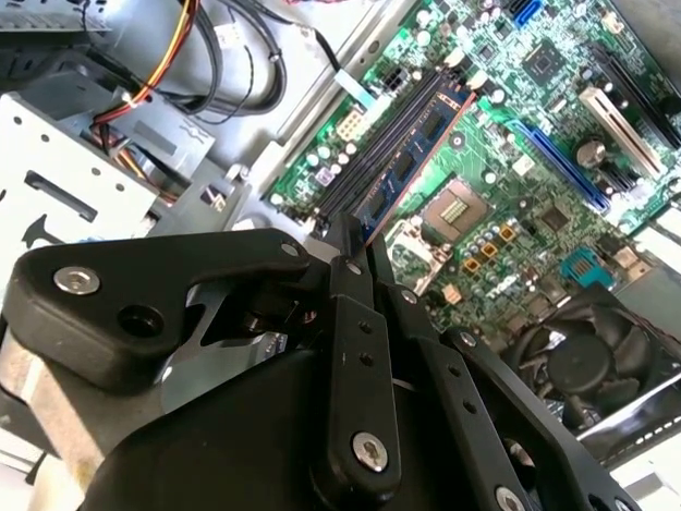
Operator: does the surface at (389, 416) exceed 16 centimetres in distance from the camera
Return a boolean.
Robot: False
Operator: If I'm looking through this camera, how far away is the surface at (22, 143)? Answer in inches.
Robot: 6.3 inches
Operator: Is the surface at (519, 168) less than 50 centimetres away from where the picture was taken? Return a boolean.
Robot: True
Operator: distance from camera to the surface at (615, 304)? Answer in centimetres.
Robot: 28.5 centimetres
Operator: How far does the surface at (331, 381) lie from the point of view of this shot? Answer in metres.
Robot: 0.073 metres
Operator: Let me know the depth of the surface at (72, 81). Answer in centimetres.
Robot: 24.1 centimetres
